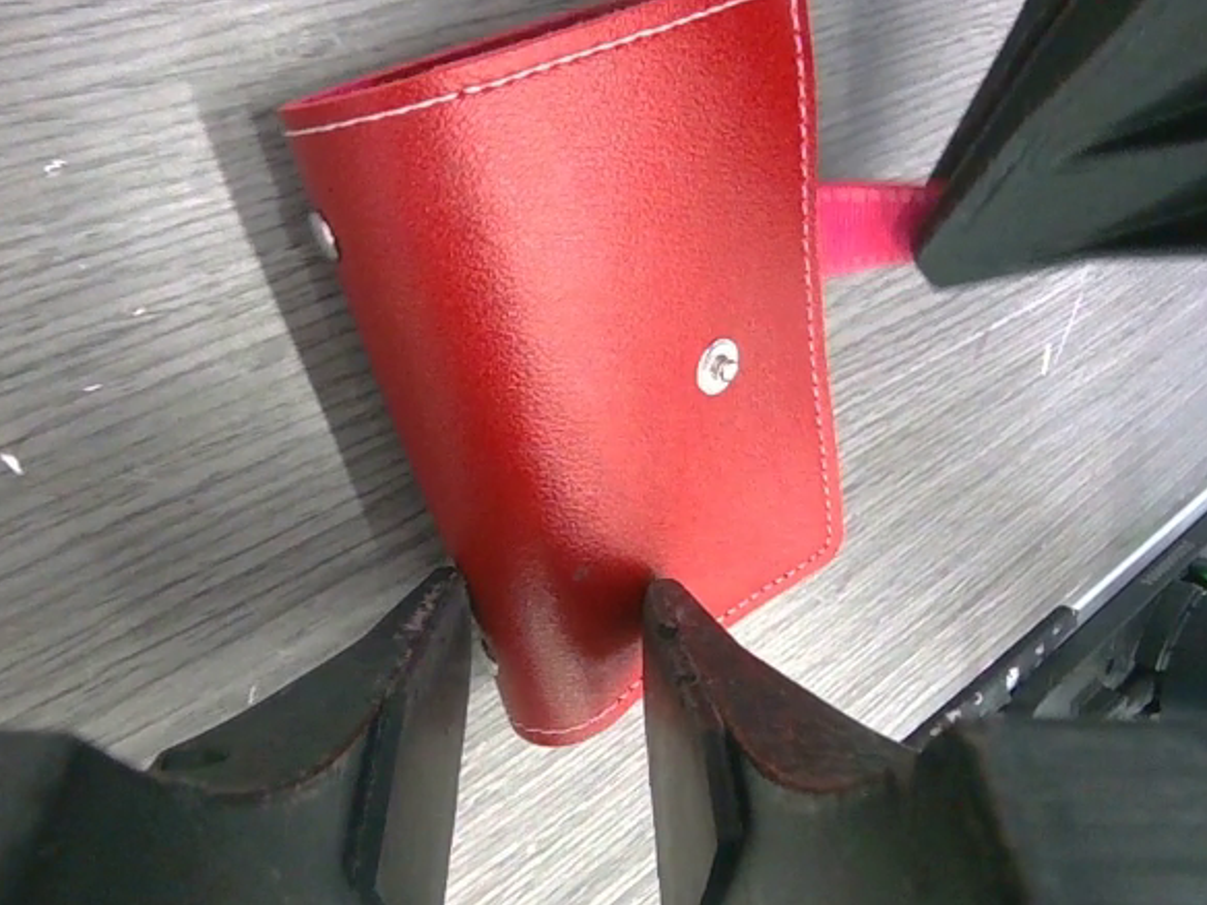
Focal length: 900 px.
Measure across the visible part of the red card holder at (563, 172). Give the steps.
Physical span ≈ 7.1 cm
Edges: (400, 433), (820, 293)
Span in pixels = √((820 - 400)² + (433 - 293)²) = 443 px
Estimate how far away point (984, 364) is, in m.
0.235
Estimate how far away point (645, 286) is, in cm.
12.5
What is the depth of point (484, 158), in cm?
10.6
